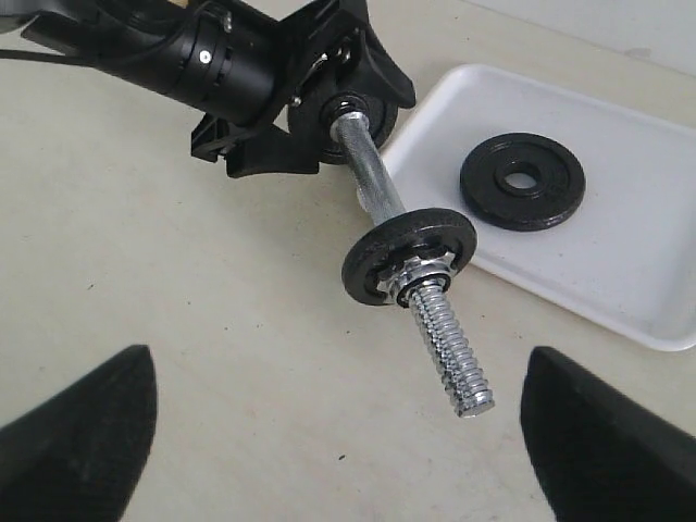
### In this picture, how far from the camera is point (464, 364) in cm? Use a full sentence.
Seen from the camera, point (464, 364) lies at a depth of 29.0 cm.

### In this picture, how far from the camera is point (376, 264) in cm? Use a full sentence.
Seen from the camera, point (376, 264) lies at a depth of 31.9 cm.

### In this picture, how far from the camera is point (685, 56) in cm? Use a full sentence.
Seen from the camera, point (685, 56) lies at a depth of 48.8 cm.

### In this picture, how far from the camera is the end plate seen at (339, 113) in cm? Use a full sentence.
Seen from the camera, the end plate seen at (339, 113) lies at a depth of 41.7 cm.

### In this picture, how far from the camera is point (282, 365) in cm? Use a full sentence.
Seen from the camera, point (282, 365) lies at a depth of 37.8 cm.

